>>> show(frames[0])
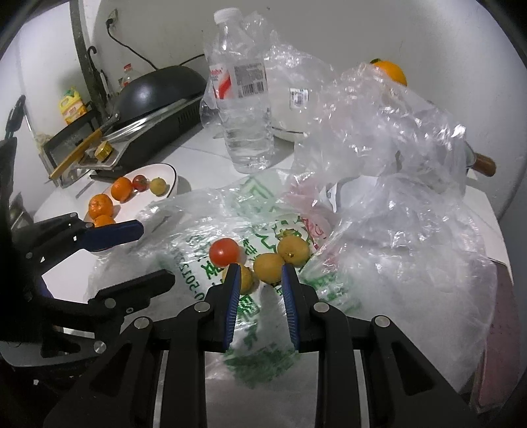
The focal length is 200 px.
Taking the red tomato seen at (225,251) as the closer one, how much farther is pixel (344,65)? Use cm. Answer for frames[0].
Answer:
Something like 19.4 centimetres.
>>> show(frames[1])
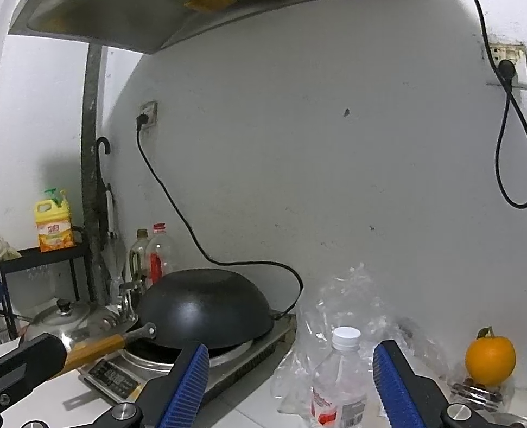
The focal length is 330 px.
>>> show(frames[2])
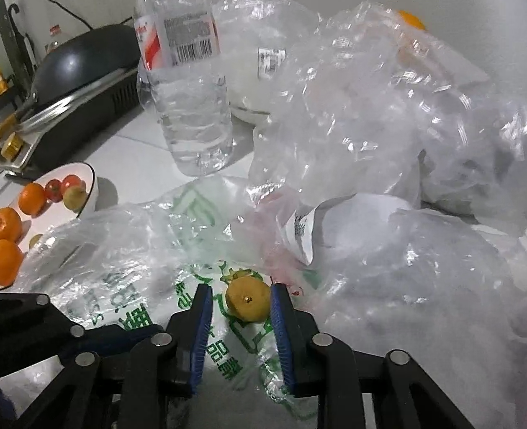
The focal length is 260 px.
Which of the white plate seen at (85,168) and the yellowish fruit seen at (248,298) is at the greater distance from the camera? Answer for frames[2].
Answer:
I think the white plate.
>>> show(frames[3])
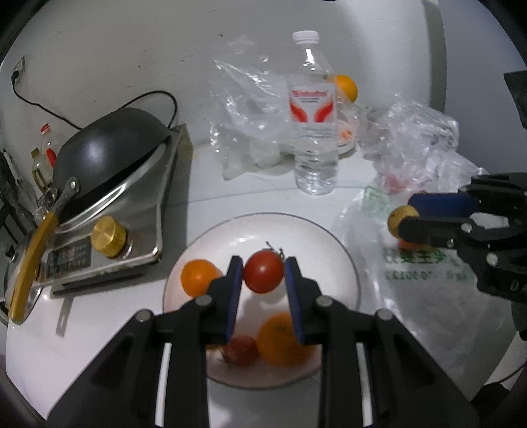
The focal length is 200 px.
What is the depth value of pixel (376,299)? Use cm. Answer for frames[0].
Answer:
Looks like 12.6 centimetres.
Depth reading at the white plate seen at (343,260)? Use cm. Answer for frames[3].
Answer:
16.9 centimetres or so.
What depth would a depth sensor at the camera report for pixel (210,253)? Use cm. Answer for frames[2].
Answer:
Around 16.5 centimetres.
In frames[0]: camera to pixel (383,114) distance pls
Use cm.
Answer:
I'd estimate 10.8 centimetres.
